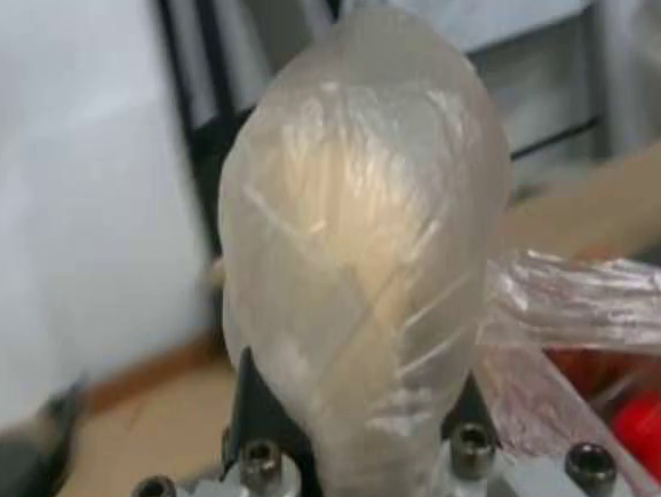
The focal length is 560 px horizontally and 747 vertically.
**Question:** Quick one: depth of the surface at column 68, row 457 (cm)? Just the number.
**Answer:** 53

**Question:** Quick one: depth of the surface at column 57, row 139 (cm)? Just the number.
**Answer:** 59

**Question:** Quick one: depth of the surface at column 92, row 158 (cm)? Just the number.
**Answer:** 56

**Question:** Quick one: depth of the surface at column 103, row 208 (cm)? Just the number.
**Answer:** 57

